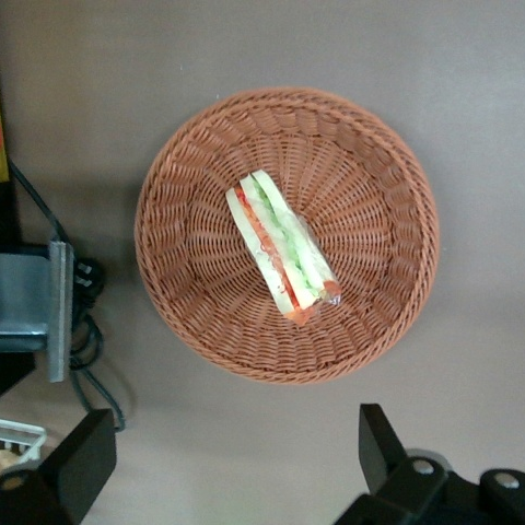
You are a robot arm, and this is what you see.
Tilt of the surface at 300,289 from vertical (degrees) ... 58
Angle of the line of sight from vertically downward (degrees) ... 19
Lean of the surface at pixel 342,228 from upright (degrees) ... 86
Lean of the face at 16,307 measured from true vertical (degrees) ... 79
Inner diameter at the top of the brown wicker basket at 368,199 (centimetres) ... 27.7
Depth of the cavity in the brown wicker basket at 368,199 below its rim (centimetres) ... 4.1
